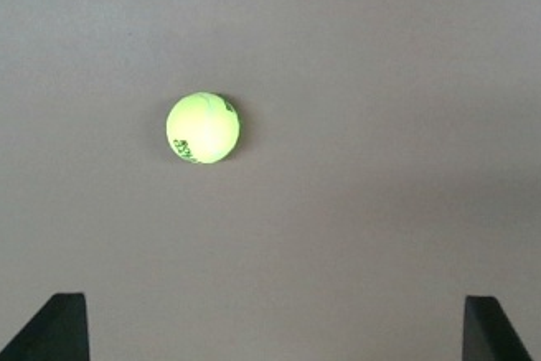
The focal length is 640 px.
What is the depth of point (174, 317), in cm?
66.0
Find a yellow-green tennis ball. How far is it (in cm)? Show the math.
Location: (202, 121)
Edge pixels: (167, 127), (238, 127)
Size in the image = 238 - 167 = 71 px
True size ≈ 6.6 cm
Depth = focal length · true size / size in the image = 640 · 6.6 / 71 = 59.5 cm
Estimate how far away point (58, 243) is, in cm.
65.3
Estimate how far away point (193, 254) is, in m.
0.66
